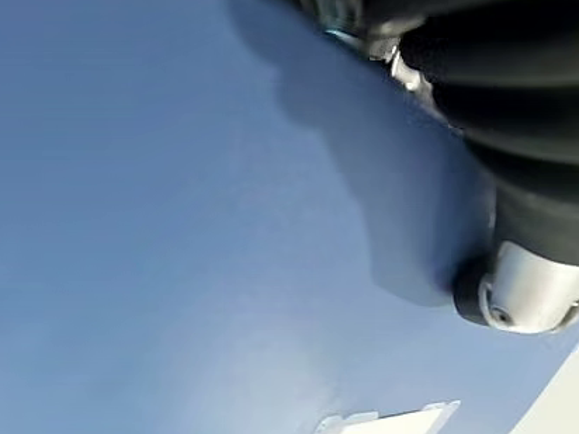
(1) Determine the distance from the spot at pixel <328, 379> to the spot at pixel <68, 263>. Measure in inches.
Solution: Best guess: 2.8 in.
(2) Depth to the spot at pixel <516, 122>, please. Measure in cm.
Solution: The spot at pixel <516, 122> sits about 6.7 cm away.
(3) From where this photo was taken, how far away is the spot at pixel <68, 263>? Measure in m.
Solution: The spot at pixel <68, 263> sits about 0.073 m away.
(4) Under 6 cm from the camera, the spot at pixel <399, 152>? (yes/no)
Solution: No.
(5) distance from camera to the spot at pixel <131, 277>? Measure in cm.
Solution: Its depth is about 7.9 cm.
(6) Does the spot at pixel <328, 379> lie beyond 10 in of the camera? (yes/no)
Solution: No.
